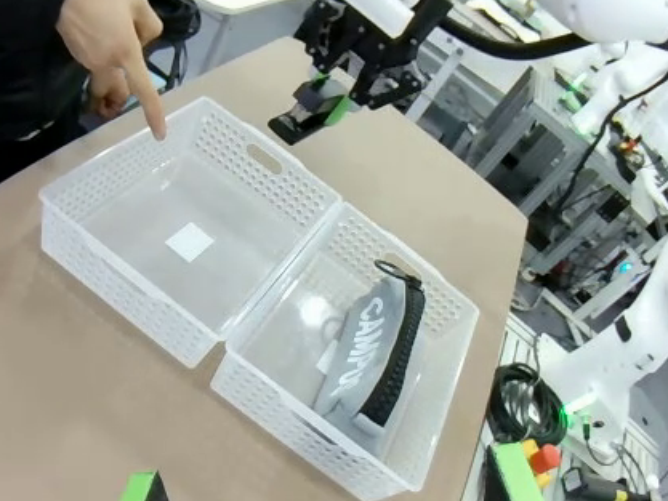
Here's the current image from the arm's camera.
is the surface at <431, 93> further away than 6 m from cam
No
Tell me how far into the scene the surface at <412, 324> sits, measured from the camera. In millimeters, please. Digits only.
572
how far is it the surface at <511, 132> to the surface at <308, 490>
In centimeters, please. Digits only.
223.3
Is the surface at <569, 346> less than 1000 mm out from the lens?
No
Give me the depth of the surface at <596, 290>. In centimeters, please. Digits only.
283.1
